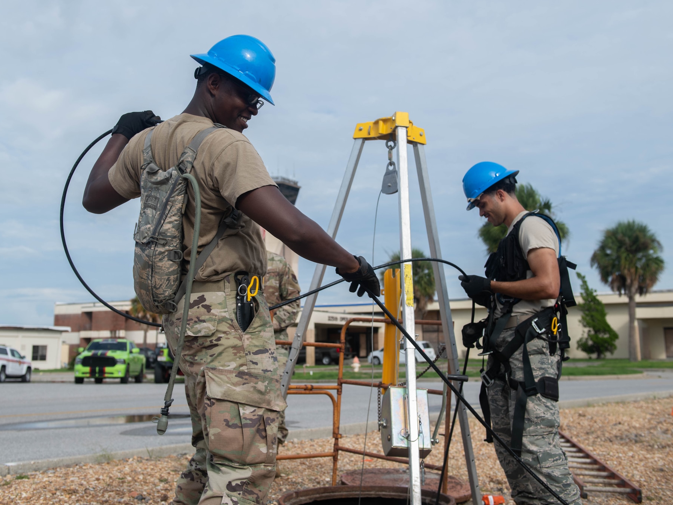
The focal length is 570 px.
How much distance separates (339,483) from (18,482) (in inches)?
92.6

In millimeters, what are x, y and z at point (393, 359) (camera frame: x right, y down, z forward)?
(360, 679, 3660)

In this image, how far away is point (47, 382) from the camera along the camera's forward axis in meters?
21.7

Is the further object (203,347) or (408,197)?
(408,197)

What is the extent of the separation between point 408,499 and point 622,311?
1935 inches

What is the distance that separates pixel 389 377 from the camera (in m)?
3.67

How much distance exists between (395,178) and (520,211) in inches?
32.4

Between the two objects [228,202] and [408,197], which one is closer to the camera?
[228,202]

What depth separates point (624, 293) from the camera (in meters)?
44.1

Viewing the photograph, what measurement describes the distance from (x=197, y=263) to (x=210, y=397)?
50 centimetres

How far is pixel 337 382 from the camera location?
14.4 feet

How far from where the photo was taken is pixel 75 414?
9.70m

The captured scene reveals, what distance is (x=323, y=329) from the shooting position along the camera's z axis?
51705 mm

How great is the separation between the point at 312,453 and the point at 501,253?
320cm

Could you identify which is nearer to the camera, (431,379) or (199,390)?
(199,390)

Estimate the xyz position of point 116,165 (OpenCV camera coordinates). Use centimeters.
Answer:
(-96, -38, 248)

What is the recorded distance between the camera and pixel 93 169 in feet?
8.64

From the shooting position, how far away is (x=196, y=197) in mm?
2035

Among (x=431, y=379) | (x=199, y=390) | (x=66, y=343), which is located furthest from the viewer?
(x=66, y=343)

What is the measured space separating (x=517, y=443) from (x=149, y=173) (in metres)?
2.26

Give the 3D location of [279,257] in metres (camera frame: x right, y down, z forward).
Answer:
(-0.56, 0.05, 5.64)

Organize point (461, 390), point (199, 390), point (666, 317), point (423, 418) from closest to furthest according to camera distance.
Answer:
point (199, 390) → point (423, 418) → point (461, 390) → point (666, 317)

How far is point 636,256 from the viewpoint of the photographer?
42225mm
